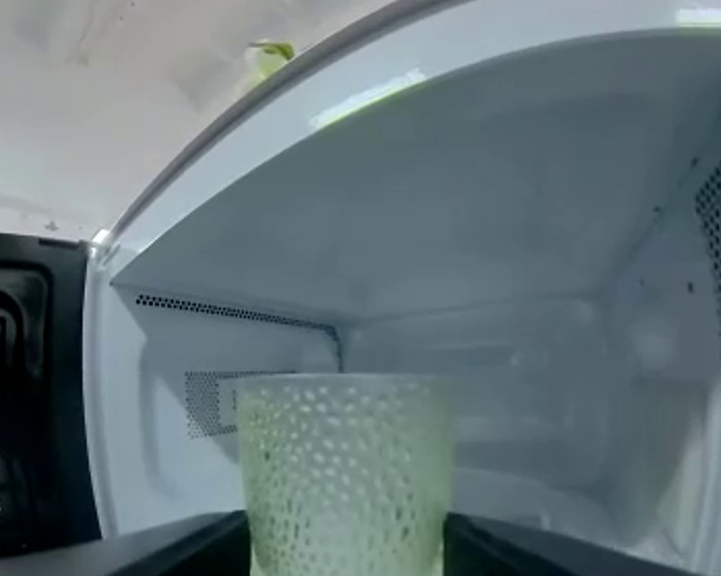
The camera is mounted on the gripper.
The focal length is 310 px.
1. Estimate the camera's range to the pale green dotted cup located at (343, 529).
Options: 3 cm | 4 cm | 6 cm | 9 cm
6 cm
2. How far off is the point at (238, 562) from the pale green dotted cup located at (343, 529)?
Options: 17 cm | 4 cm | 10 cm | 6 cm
4 cm
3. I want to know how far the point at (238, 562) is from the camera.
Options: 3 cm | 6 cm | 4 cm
6 cm
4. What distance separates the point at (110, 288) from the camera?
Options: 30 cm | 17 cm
17 cm
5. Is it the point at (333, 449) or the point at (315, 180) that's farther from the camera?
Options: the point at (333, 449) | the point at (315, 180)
the point at (315, 180)
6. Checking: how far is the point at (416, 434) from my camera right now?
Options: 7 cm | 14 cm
7 cm
